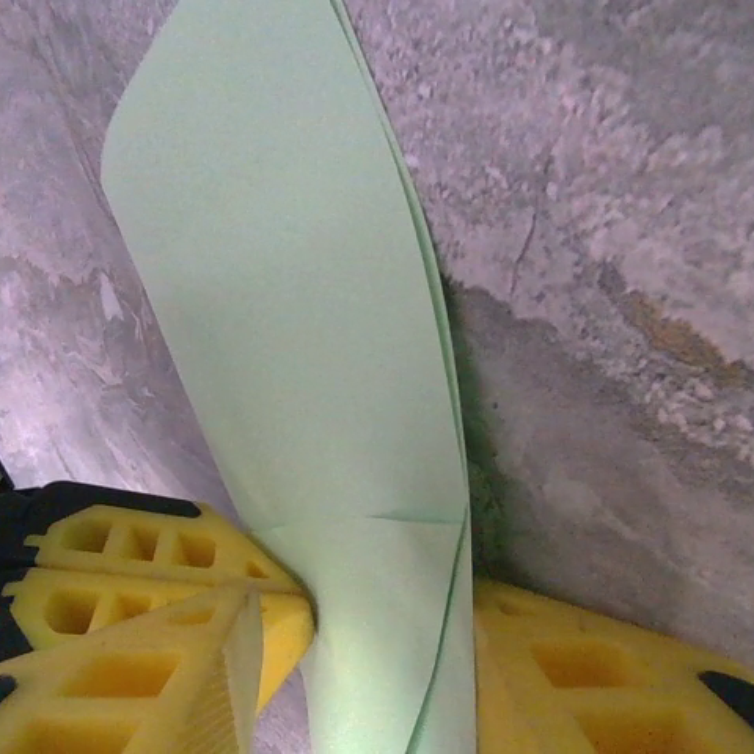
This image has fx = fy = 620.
Q: How far away from the fingertips is the green sheet seen at 258,187 in centimeters?
A: The green sheet seen at 258,187 is 7.8 cm away.
